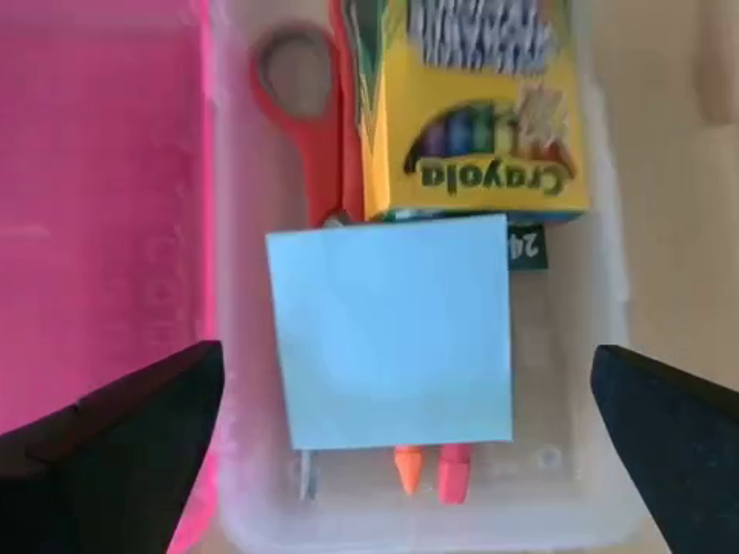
> How wide does the light-blue square notepad measure, in inches?
Approximately 3 in.
> Which one is more distant from the lens: the light-blue square notepad or the red-handled scissors seen at (297, 99)?
The red-handled scissors.
> How much is the distance from the light-blue square notepad seen at (390, 291) to the crayon box seen at (471, 125), in inches?
Approximately 2 in.
